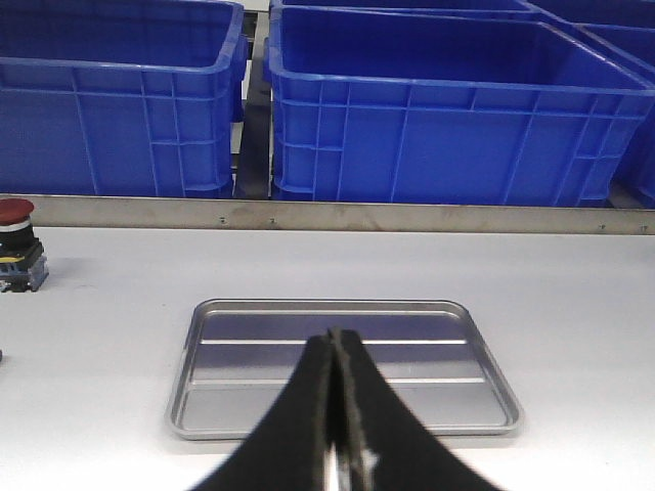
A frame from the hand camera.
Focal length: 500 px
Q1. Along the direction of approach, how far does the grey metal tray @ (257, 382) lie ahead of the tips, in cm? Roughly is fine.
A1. Around 20 cm to go.

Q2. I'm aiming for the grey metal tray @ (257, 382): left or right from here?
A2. Left, no doubt.

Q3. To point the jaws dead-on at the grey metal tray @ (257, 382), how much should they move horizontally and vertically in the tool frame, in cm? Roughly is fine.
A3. You'd move 5 cm to the left and 16 cm down.

